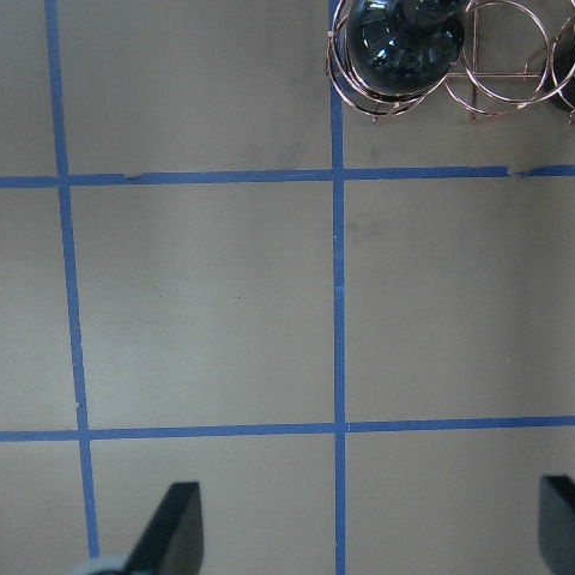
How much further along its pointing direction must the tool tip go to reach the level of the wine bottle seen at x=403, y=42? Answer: about 165 mm
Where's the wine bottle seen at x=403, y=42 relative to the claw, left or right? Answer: right
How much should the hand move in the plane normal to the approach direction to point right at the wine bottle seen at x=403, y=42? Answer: right: 31 mm; up: 181 mm
